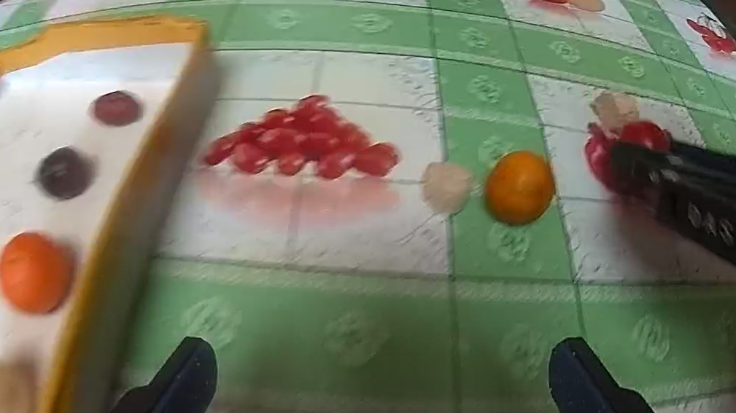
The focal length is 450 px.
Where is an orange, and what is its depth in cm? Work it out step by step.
Location: (519, 186)
Edge pixels: (497, 219), (541, 157)
Size in pixels = √((541 − 497)² + (219 − 157)²) = 76 px
Physical size ≈ 3.3 cm
Distance from the camera = focal length × physical size / size in pixels = 450 × 3.3 / 76 = 19.5 cm
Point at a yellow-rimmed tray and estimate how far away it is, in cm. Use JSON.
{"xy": [25, 104], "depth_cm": 21.6}
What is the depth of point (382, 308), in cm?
17.2
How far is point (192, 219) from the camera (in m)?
0.185
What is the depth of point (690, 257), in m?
0.196
